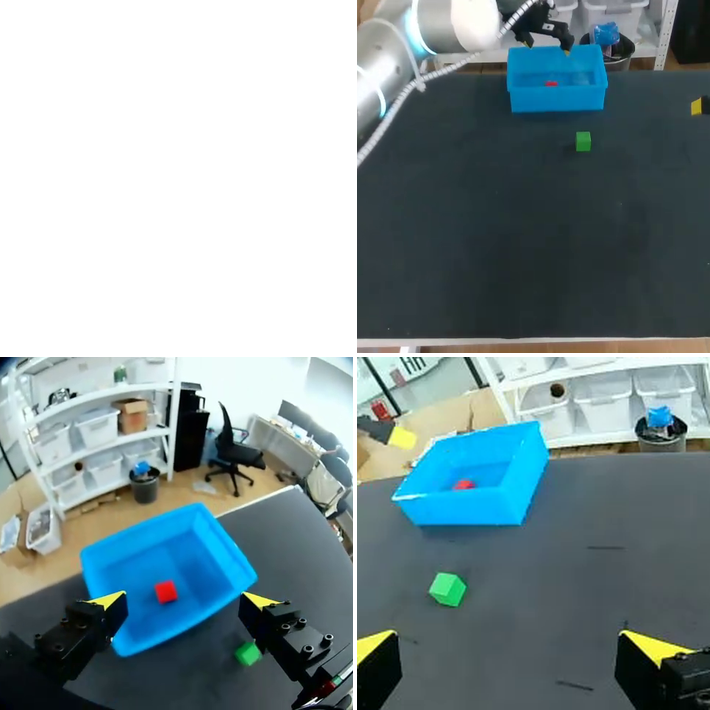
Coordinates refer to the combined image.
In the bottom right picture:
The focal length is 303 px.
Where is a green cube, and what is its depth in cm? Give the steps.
Position in the image: (448, 588)
Edges: (431, 584), (464, 594)
Size in pixels = √((464 − 431)² + (594 − 584)²) = 34 px
Real size ≈ 4.3 cm
Depth = focal length × real size / size in pixels = 303 × 4.3 / 34 = 38.3 cm
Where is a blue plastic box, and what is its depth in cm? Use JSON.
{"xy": [482, 501], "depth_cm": 40.2}
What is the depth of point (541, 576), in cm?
34.8
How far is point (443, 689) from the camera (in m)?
0.290
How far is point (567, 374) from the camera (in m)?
1.272
